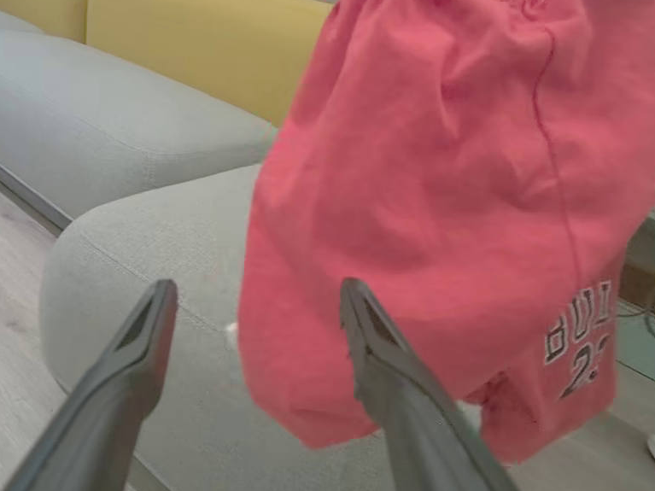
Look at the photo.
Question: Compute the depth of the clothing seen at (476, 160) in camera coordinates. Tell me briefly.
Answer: I'd estimate 13.1 centimetres.

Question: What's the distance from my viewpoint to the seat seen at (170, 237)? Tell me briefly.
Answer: I'd say 49.5 centimetres.

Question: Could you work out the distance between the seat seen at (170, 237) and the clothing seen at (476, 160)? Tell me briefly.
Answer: roughly 43.6 centimetres

